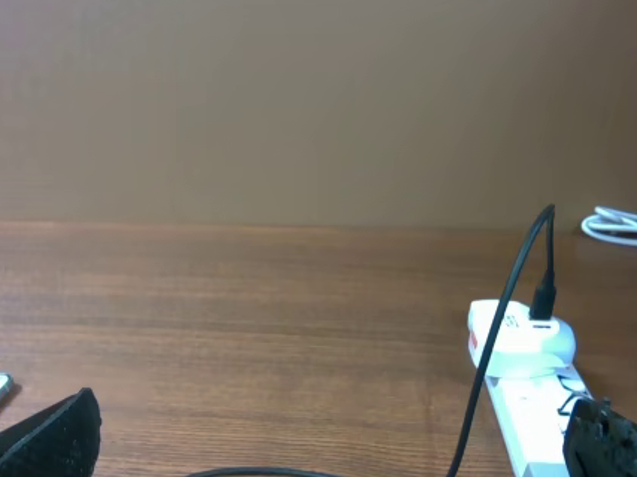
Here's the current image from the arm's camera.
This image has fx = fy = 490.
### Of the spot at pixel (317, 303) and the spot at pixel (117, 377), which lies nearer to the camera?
the spot at pixel (117, 377)

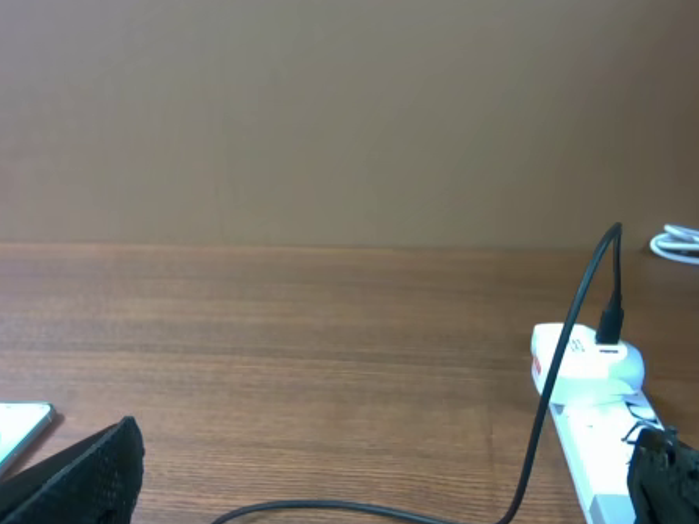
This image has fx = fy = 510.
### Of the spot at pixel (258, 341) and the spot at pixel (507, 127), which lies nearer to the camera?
the spot at pixel (258, 341)

